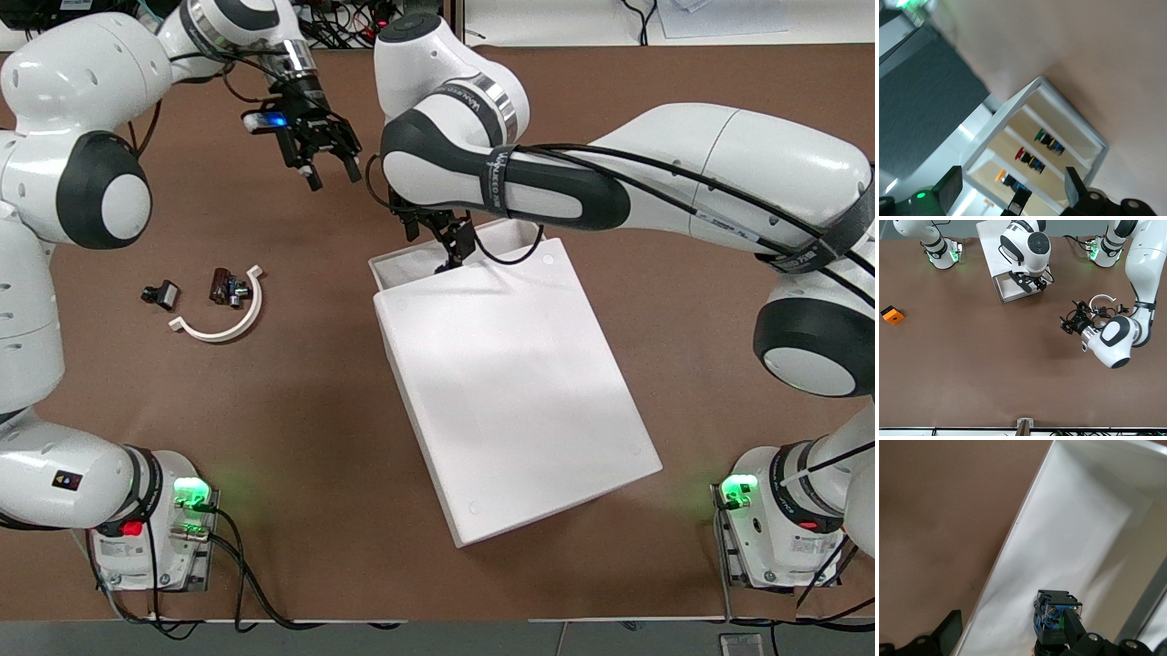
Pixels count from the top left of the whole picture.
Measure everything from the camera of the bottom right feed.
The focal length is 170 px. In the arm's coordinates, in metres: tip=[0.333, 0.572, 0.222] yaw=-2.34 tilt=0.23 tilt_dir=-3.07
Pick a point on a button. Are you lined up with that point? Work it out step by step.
Button: pixel (1054, 622)
Going straight down, the gripper lands at: (1012, 609)
Gap right in the image ~ 0.033 m
Gap up in the image ~ 0.001 m
Image right, in the arm's axes = (cos(yaw), sin(yaw)) = (cos(-2.34), sin(-2.34)) = (-0.696, -0.718)
Image up, in the arm's axes = (-sin(yaw), cos(yaw)) = (0.718, -0.696)
Move = gap right * image right + gap up * image up = 0.033 * (-0.696, -0.718) + 0.001 * (0.718, -0.696) = (-0.022, -0.024) m
Goal = tip + move = (0.333, 0.572) + (-0.022, -0.024) = (0.311, 0.548) m
Distance to move = sqrt((-0.022)**2 + (-0.024)**2) = 0.033 m
Lined up (within 0.02 m)? 0.033 >= 0.02, so no
